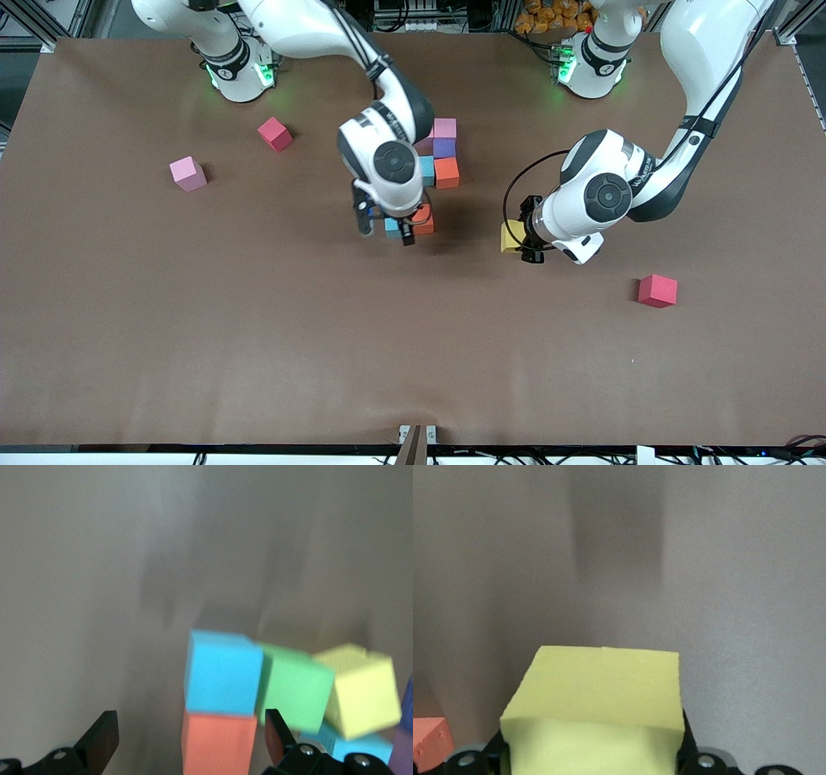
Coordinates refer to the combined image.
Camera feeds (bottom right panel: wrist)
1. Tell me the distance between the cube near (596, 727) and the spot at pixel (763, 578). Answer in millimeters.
199mm
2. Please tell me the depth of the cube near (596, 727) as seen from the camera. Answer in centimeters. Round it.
12cm
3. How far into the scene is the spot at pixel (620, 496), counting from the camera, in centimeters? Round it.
28cm
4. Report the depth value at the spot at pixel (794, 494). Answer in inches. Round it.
10in
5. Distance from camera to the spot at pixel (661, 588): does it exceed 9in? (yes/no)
Yes
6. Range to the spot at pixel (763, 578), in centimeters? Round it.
27cm
